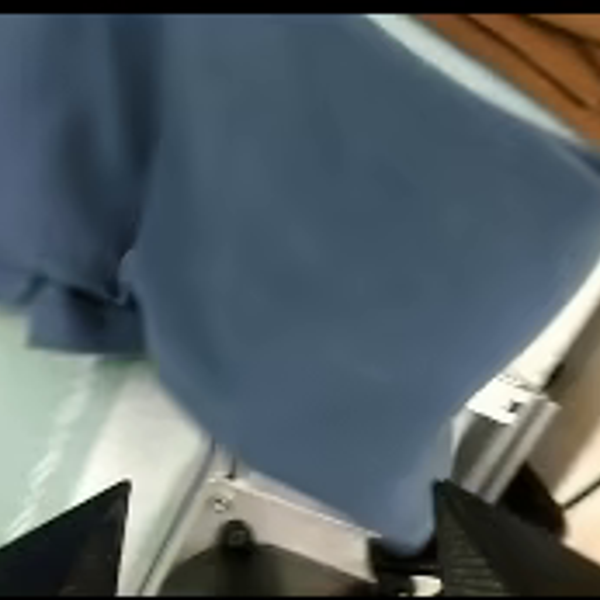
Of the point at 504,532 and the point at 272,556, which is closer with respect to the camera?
the point at 504,532

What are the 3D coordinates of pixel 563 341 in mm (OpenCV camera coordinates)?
(149, 24, 454)

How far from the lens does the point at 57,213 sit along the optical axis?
37.2 cm

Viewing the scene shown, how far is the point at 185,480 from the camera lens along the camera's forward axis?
43.4cm

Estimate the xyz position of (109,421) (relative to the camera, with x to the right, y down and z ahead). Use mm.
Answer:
(-102, 65, 418)

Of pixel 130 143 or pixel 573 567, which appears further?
pixel 130 143

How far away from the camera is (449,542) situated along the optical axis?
0.18 meters

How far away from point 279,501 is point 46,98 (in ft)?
0.80

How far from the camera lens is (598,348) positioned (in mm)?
459

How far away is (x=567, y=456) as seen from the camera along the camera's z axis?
18.63 inches

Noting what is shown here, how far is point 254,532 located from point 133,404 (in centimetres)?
10.6

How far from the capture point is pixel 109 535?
0.17 metres

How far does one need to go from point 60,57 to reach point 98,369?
0.15 metres

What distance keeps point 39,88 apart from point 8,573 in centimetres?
27.2

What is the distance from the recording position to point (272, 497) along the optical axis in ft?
1.46

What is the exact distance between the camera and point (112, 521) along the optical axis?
172 millimetres

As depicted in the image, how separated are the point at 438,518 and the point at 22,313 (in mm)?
274

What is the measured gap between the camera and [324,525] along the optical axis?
458 millimetres

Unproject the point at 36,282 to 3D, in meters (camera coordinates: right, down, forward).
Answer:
(-0.127, -0.008, 0.381)

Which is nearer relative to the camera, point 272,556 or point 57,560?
point 57,560

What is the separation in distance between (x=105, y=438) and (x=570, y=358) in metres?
0.27
